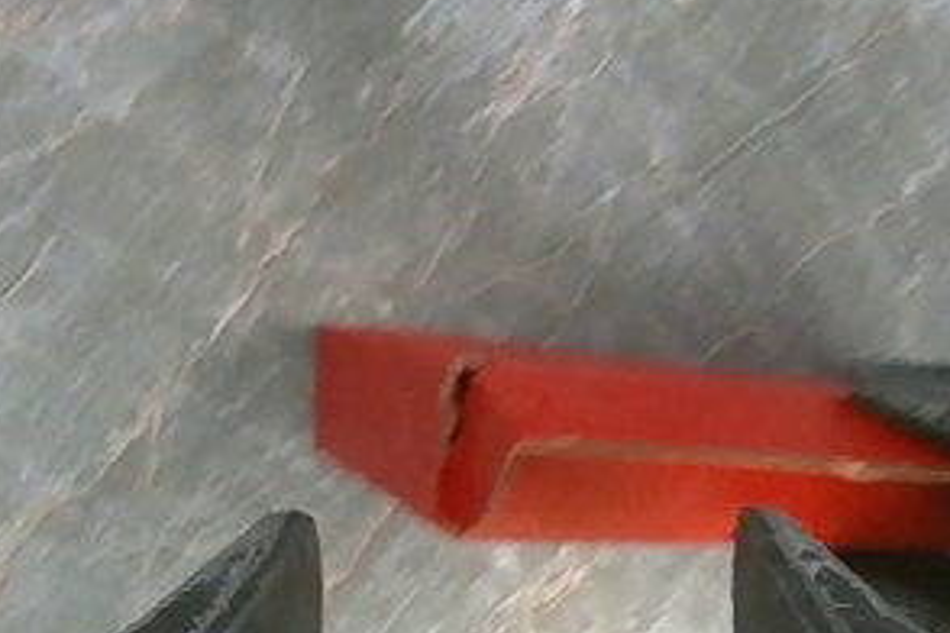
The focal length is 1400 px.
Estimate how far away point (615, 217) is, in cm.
28.5
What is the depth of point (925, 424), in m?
0.199
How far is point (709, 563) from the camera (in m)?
0.297
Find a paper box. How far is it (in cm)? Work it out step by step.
Pixel: (602, 466)
Edge pixels: (718, 543), (739, 374)
Apparent span = sqrt((739 - 718)**2 + (543 - 374)**2) = 170 px
Physical span ~ 2.5 cm
Depth = focal length * physical span / apparent span = 1400 * 2.5 / 170 = 20.6 cm
